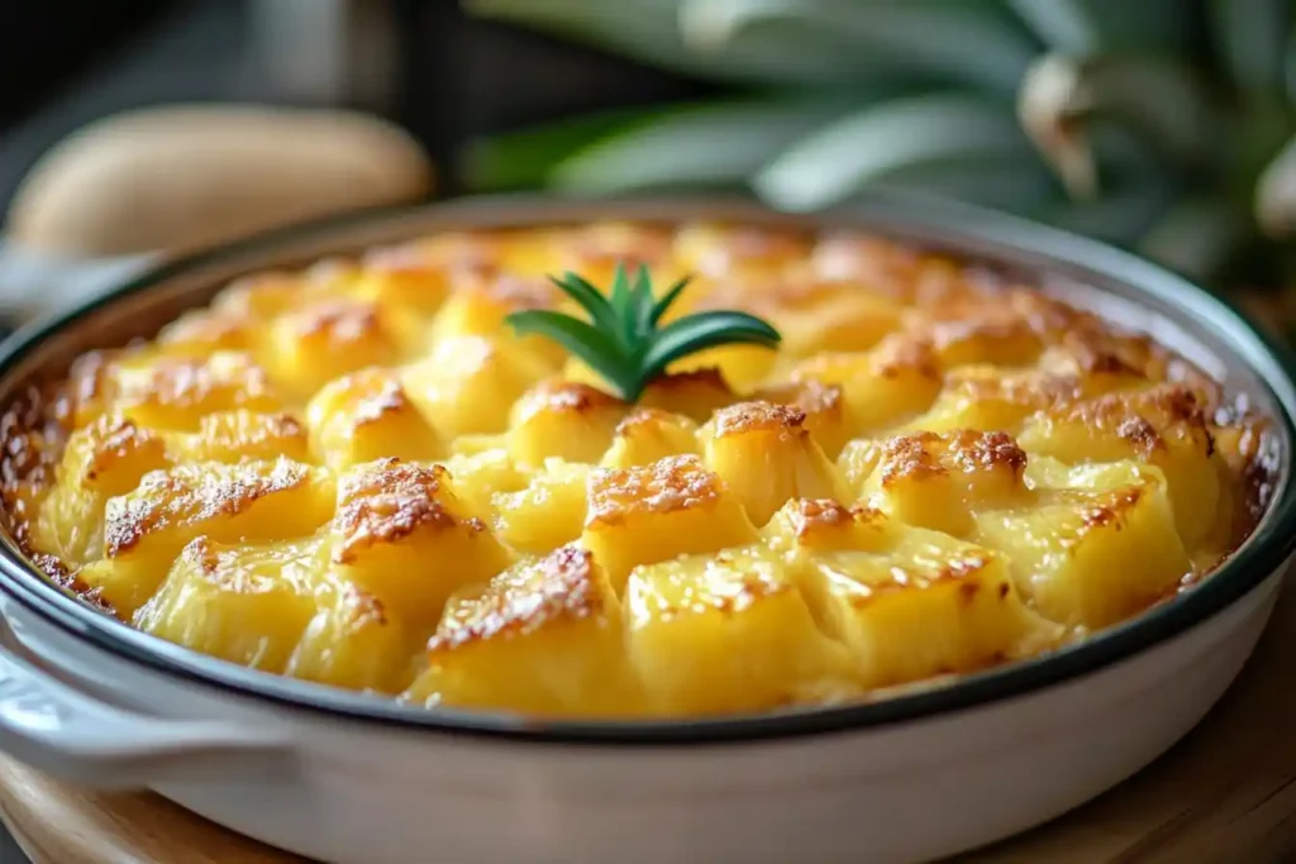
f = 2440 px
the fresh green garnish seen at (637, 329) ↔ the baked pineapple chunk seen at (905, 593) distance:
0.107 m.
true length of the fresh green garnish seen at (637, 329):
0.052 m.
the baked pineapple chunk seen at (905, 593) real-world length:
0.047 m.
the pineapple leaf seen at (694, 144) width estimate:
0.024 m.
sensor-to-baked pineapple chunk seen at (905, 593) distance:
0.384 m.
